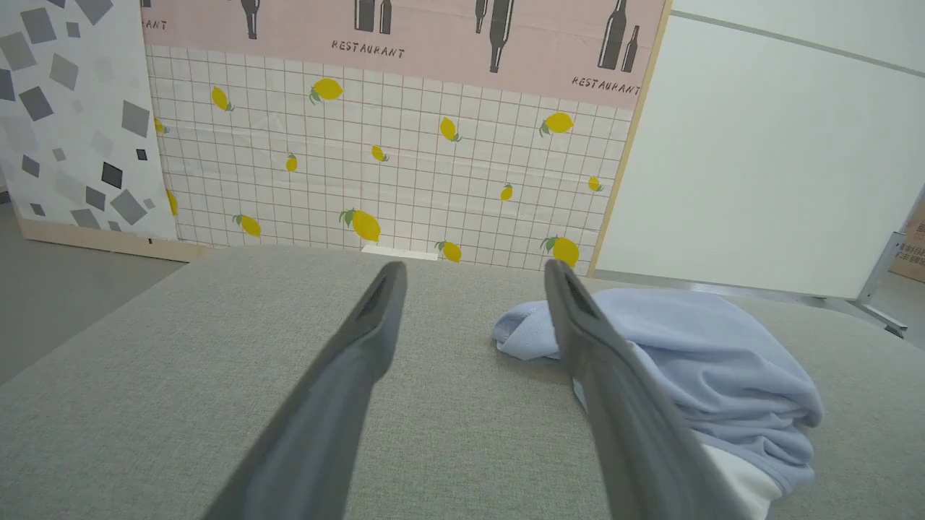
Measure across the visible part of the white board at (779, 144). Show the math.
True size ~ 80.1 cm
Opposite edges: (745, 286), (804, 47)
Apparent size = sqrt((804 - 745)**2 + (286 - 47)**2) = 246 px
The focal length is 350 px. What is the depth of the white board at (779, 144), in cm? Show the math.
Distance from the camera = focal length * true size / apparent size = 350 * 80.1 / 246 = 114.0 cm
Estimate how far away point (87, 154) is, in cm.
97.3
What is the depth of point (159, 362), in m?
0.289
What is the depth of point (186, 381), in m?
0.272
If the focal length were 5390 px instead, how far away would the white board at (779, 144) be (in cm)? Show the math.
Distance from the camera = focal length * true size / apparent size = 5390 * 80.1 / 246 = 1755.0 cm
